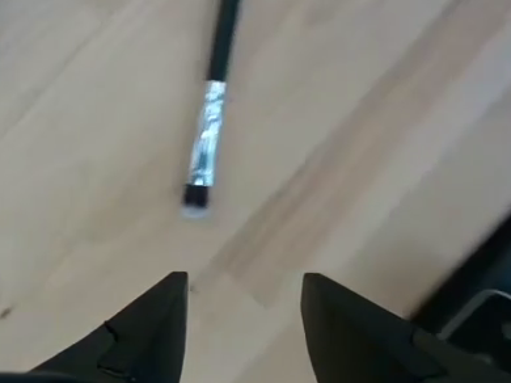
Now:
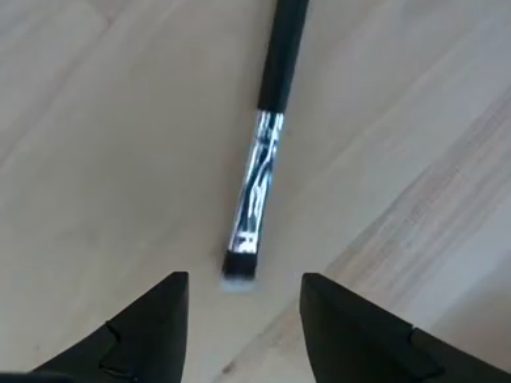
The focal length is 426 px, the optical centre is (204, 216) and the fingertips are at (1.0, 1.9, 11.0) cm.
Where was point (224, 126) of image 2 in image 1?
[183, 92]
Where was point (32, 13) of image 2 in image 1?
[53, 12]
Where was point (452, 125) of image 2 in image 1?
[347, 98]
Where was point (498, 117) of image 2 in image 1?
[382, 92]
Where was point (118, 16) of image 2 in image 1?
[110, 17]
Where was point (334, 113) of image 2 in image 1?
[262, 87]
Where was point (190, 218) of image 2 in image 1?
[159, 158]
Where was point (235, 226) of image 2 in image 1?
[192, 164]
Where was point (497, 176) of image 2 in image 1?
[384, 138]
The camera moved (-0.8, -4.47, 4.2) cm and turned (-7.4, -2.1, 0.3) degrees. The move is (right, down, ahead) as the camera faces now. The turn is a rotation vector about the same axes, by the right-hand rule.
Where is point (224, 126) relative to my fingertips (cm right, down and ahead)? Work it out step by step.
In image 1: (183, 92)
Lens distortion: small
With the camera's turn undone = (183, 92) rotated by (7.4, 2.1, -0.3) degrees = (197, 30)
Disparity in y = 30 - 126 = -96 px
Pixels from centre = 30 - 216 = -186 px
Depth = (focal length * move down - pixels from centre * move ahead) / disparity = (426 * (-4.47) - (-186) * 4.2) / (-96) = (-1904.22 - (-781.2)) / (-96) = -1123.02 / (-96) = 11.7 cm
Right of the camera = (x - centre x) * depth / focal length = (224 - 204) * 11.7 / 426 = 0.5 cm
Down from the camera = (y - centre y) * depth / focal length = (126 - 216) * 11.7 / 426 = -2.5 cm
From the fingertips = (right, down, depth) - fingertips = (0.5, -2.5, 11.7) - (1.0, 1.9, 11.0) = (-0.5, -4.4, 0.7) cm
Between the fingers? no
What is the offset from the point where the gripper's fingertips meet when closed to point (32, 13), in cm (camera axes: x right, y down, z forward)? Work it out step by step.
In image 1: (53, 12)
Lens distortion: small
With the camera's turn undone = (53, 12) rotated by (7.4, 2.1, -0.3) degrees = (59, -56)
Disparity in y = -56 - 13 = -69 px
Pixels from centre = -56 - 216 = -272 px
Depth = (focal length * move down - pixels from centre * move ahead) / disparity = (426 * (-4.47) - (-272) * 4.2) / (-69) = (-1904.22 - (-1142.4)) / (-69) = -761.82 / (-69) = 11.0 cm
Right of the camera = (x - centre x) * depth / focal length = (32 - 204) * 11.0 / 426 = -4.4 cm
Down from the camera = (y - centre y) * depth / focal length = (13 - 216) * 11.0 / 426 = -5.2 cm
From the fingertips = (right, down, depth) - fingertips = (-4.4, -5.2, 11.0) - (1.0, 1.9, 11.0) = (-5.4, -7.1, 0.0) cm
Between the fingers? no
